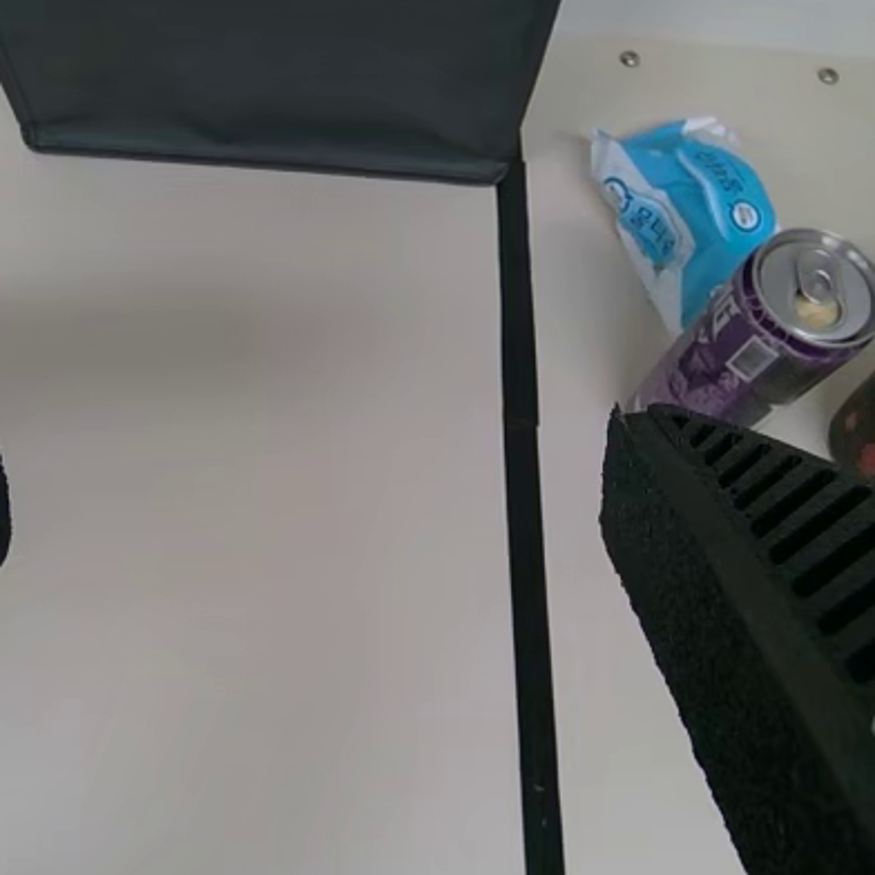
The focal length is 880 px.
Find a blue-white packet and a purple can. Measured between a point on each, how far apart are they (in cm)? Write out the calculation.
Blue-white packet: at (690, 204), depth ≈ 47.2 cm
Purple can: at (800, 309), depth ≈ 33.9 cm
Gap across the image ≈ 6.7 cm
Depth gap = 47.2 − 33.9 = 13.3 cm
Distance = √(gap across the image² + depth gap²) = √(6.7² + 13.3²) = 14.9 cm
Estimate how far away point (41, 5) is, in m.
0.42
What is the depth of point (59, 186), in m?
0.51
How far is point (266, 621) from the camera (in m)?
0.42
